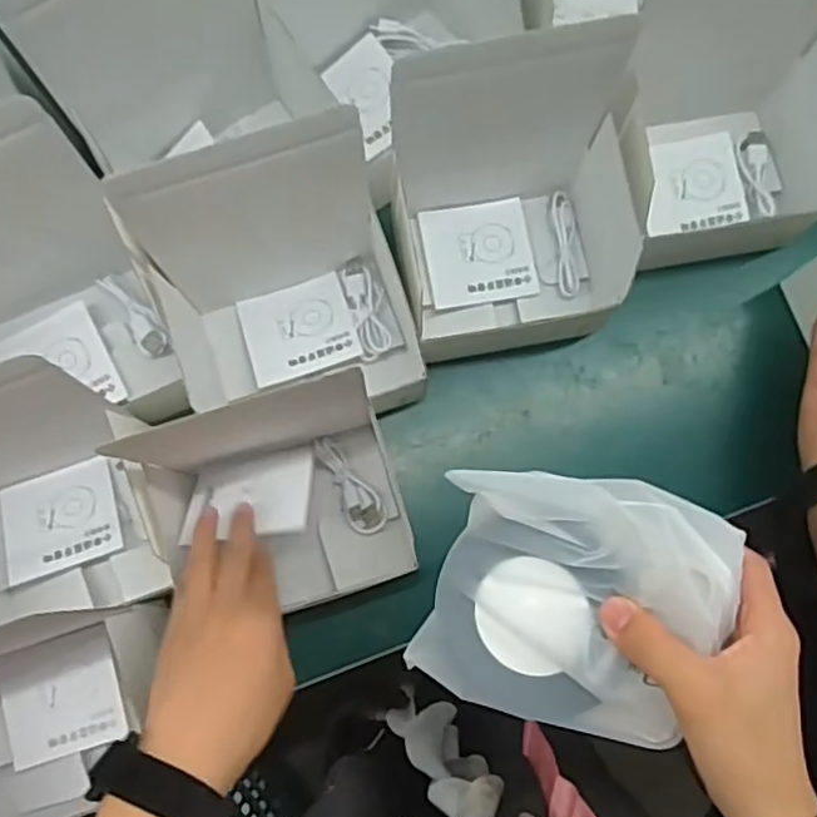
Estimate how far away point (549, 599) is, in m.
0.361
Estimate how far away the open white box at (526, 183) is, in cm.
52.4
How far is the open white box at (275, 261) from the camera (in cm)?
50.1
